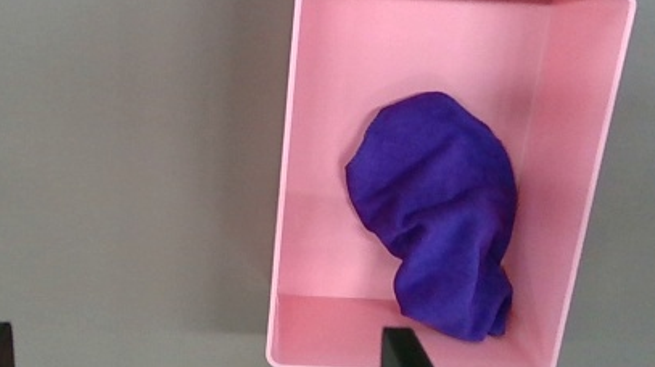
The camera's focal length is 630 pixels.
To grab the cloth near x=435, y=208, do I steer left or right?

Right, that's it.

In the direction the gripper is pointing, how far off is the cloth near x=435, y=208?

Still 14.8 inches.

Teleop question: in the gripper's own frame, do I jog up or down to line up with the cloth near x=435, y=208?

Shift down.

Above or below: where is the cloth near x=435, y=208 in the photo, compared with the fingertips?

The cloth near x=435, y=208 appears above the fingertips in the photo.

